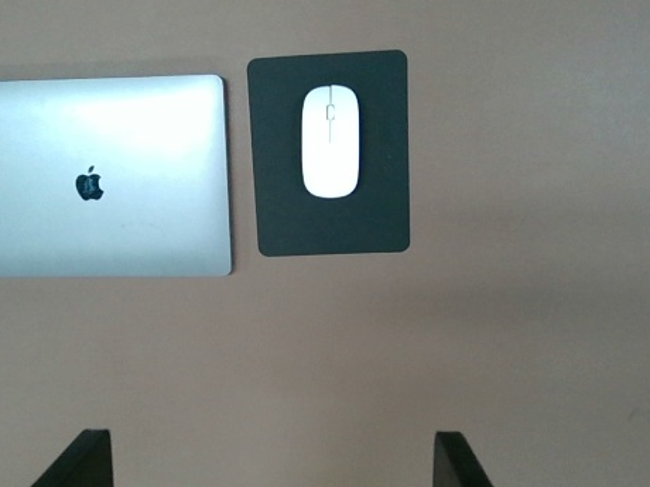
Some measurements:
lens-to-point (140,422) distance (centimetres) = 63.8
range point (140,422) to point (207,449) (centimetres) = 8.5
point (250,458) camera range (centimetres) = 64.4
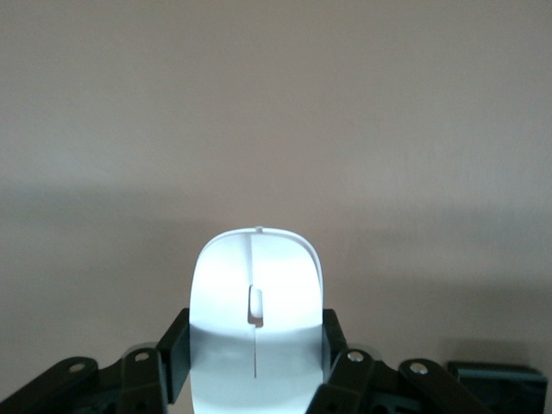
lens-to-point (285,36) distance (centimetres) = 25.8
range point (424,225) to point (285,36) (centimetres) = 18.6
point (112,38) camera range (centimetres) = 25.6
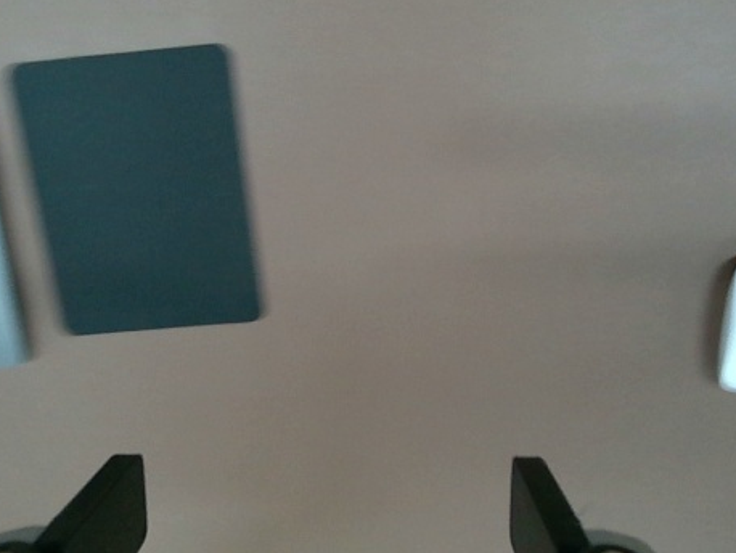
lens-to-point (201,240) distance (centimetres) = 46.8
range point (201,240) to point (66,523) (centimetres) = 36.3
point (404,505) camera range (centimetres) = 53.8
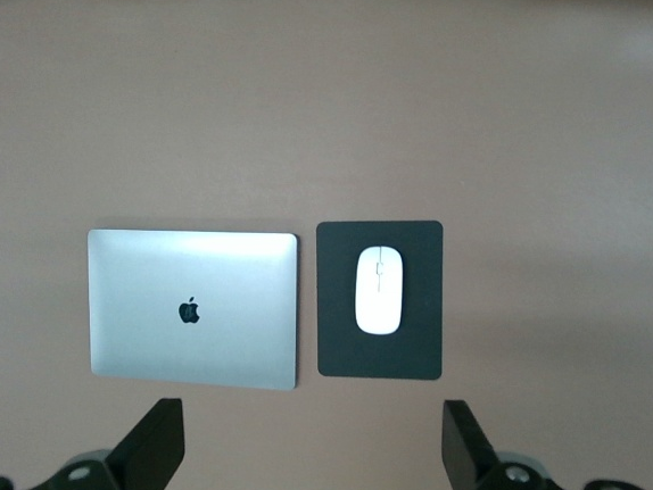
lens-to-point (296,30) distance (centimetres) = 58.1
range point (77,329) to point (422,169) (centimetres) = 53.9
point (77,329) camera range (centimetres) = 64.7
